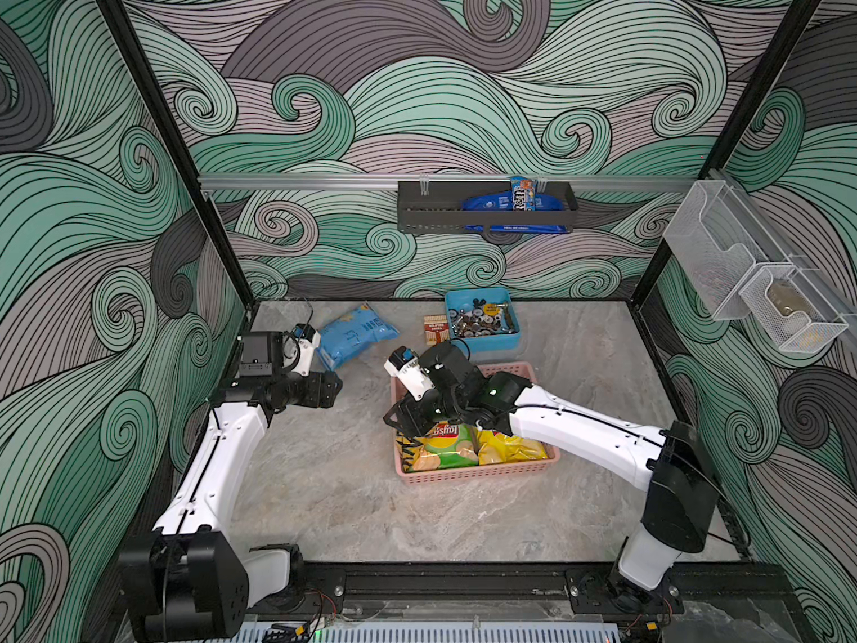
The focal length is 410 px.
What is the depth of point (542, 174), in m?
0.965
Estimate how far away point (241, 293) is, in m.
1.220
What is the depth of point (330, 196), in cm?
102.6
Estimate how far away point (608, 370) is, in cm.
107.8
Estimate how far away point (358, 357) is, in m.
1.101
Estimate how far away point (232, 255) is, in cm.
113.1
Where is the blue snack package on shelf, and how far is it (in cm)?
(522, 196), 91.5 cm
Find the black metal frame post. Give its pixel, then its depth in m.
(202, 208), 1.003 m
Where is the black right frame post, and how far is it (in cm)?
(653, 262), 116.1 cm
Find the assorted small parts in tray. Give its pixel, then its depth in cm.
(483, 320), 117.4 cm
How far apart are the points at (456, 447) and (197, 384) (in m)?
0.655
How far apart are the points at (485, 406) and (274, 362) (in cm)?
33.8
